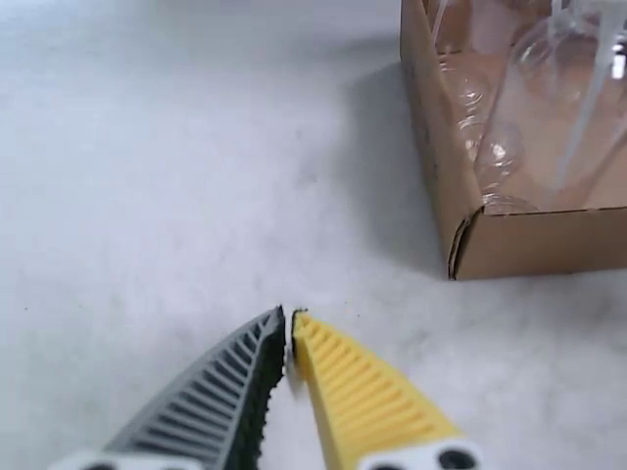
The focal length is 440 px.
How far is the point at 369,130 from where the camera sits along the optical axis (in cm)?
25.6

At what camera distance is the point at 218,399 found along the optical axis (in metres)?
0.096

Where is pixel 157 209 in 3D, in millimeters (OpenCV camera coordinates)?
(-87, -15, 244)

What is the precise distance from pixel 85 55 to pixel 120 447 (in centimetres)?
33.7

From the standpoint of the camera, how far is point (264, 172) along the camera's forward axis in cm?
24.9

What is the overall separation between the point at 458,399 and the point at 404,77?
0.198 m

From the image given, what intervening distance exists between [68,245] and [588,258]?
252mm

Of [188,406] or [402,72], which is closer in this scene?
[188,406]

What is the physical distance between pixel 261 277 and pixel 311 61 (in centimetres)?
16.3

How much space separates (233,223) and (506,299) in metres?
0.136

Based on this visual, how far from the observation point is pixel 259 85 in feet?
0.957

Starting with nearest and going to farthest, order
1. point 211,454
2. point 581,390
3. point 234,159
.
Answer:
point 211,454 → point 581,390 → point 234,159

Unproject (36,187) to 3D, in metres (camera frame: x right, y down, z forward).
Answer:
(-0.165, -0.029, 0.263)

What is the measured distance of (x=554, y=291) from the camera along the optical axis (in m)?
0.191

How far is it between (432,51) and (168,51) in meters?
0.204

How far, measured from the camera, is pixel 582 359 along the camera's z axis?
174 millimetres

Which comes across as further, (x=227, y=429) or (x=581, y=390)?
(x=581, y=390)

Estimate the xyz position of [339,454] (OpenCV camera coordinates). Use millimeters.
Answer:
(5, 41, 84)

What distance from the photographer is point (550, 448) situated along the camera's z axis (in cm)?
16.0

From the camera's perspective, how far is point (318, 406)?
0.334 feet

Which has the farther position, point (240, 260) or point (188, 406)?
point (240, 260)

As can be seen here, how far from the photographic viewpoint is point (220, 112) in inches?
11.09

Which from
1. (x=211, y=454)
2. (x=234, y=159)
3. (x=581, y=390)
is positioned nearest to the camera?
(x=211, y=454)
